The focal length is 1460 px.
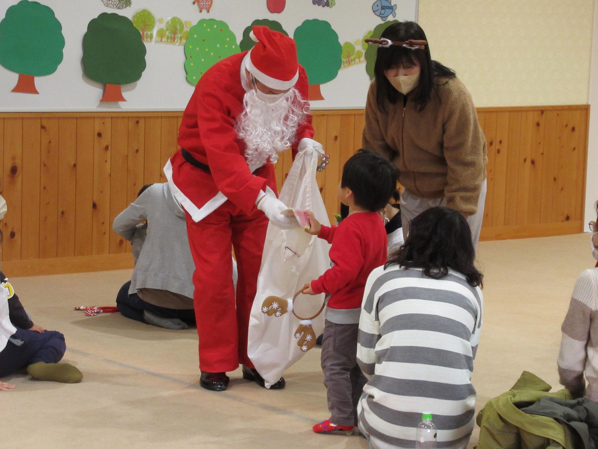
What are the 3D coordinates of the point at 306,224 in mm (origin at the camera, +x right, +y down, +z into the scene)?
(23, -1, 4753)

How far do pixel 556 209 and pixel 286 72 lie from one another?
7380 mm

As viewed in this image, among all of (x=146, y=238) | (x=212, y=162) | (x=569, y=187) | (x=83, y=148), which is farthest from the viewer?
(x=569, y=187)

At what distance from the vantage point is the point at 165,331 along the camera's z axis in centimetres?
680

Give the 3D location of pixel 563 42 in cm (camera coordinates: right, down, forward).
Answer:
(210, -144, 1160)

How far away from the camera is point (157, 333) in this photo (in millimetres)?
6745

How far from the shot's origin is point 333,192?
33.5ft

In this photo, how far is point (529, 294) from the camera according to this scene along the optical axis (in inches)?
328

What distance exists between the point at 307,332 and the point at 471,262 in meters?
1.05

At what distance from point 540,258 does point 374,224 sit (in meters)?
5.75

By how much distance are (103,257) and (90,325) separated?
2.06 metres

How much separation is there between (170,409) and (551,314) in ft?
10.3

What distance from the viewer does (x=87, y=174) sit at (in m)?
8.71

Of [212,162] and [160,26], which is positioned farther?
[160,26]

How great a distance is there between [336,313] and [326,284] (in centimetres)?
20

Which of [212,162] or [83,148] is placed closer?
[212,162]

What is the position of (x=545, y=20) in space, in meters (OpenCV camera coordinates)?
(1.92, -1.58, 11.39)

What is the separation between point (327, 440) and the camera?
14.9 ft

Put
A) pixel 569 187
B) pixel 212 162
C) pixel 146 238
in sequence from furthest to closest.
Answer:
pixel 569 187
pixel 146 238
pixel 212 162

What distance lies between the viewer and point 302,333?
16.6 feet

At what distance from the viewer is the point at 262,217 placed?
18.1 feet

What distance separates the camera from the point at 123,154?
29.1 feet
